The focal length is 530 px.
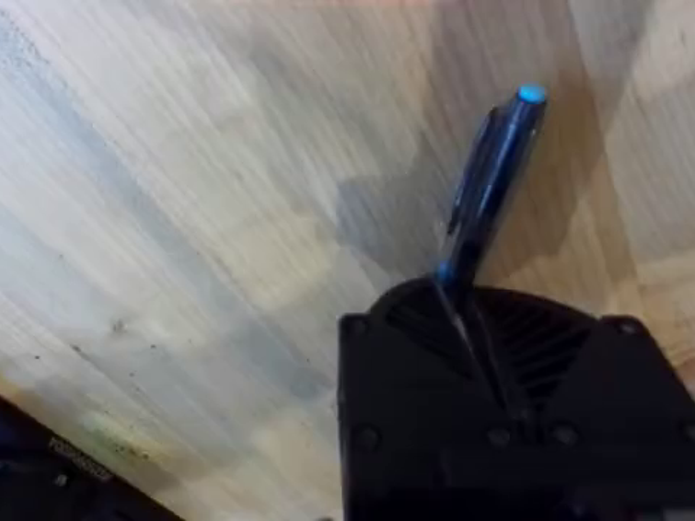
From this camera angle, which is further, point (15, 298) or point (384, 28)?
point (15, 298)

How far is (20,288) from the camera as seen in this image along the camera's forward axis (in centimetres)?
21.0

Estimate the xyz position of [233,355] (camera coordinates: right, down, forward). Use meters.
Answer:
(-0.050, 0.042, 0.230)

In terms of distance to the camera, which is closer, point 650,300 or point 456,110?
point 456,110

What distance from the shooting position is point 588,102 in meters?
0.165

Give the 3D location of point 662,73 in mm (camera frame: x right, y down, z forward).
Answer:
(94, -56, 161)

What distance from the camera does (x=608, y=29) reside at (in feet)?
0.504

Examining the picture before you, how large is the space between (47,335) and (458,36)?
0.202 metres

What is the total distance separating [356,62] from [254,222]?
0.218ft

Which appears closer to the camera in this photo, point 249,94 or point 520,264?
point 249,94

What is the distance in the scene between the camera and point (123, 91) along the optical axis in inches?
6.45

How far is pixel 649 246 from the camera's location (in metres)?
0.196

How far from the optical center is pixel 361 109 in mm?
167

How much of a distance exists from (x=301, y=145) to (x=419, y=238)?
55mm

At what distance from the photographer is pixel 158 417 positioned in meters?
0.256

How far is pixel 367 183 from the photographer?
182 millimetres

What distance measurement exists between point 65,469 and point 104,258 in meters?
0.144
